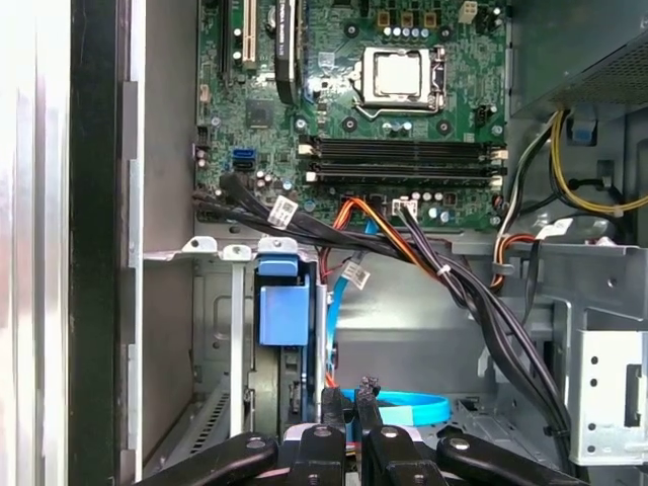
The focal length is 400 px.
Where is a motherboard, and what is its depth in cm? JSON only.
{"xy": [334, 100], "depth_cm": 31.6}
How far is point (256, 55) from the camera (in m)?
0.31
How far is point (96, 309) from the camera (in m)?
0.16
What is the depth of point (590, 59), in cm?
23.2
